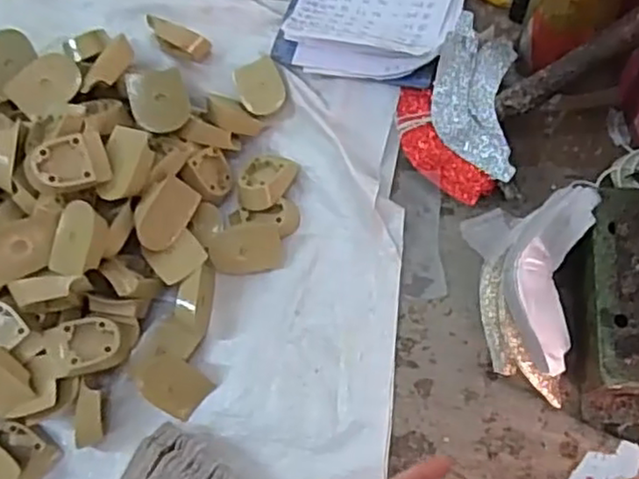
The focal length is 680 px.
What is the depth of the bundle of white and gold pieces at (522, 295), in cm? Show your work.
Opposite edges: (589, 183), (548, 402)
Actual span ≈ 17.0 cm
Span in the image = sqrt((589 - 548)^2 + (402 - 183)^2) = 223 px
Distance from the camera = focal length * actual span / span in the image = 680 * 17.0 / 223 = 51.8 cm
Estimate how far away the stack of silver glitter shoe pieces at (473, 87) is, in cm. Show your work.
Opposite edges: (473, 14), (472, 164)
Actual span ≈ 12.6 cm
Span in the image = sqrt((473 - 472)^2 + (164 - 14)^2) = 150 px
Distance from the camera = focal length * actual span / span in the image = 680 * 12.6 / 150 = 57.1 cm
